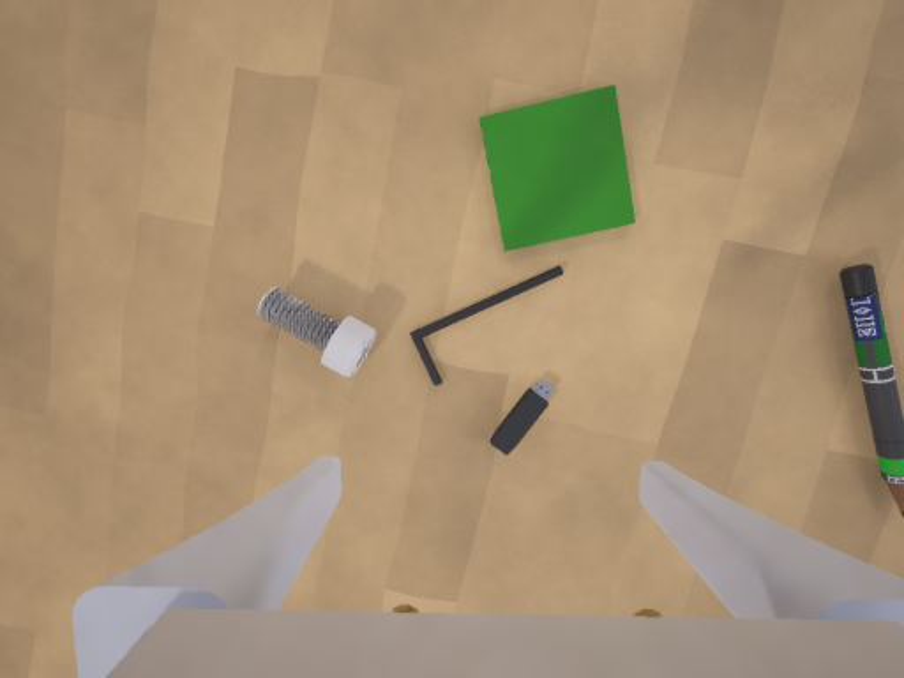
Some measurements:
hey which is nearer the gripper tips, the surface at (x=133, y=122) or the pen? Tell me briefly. The pen sits closer.
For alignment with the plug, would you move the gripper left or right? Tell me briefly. Easy: right.
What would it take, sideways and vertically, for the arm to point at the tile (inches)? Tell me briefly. 1.3 inches right and 4.2 inches up should do it.
